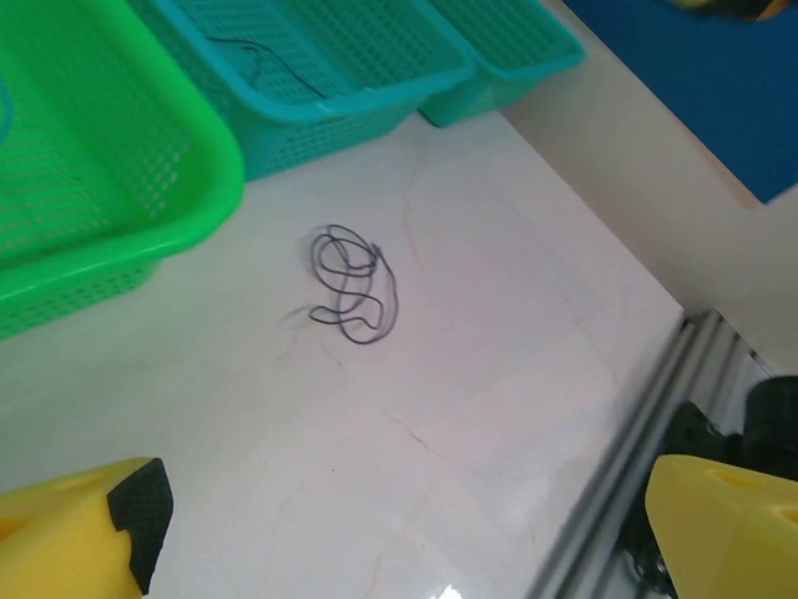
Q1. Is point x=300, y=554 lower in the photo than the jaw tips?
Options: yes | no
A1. yes

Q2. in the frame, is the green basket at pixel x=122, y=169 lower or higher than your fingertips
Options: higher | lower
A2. higher

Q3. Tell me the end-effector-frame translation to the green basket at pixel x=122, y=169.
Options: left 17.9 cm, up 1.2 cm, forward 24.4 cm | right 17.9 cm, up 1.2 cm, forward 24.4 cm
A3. left 17.9 cm, up 1.2 cm, forward 24.4 cm

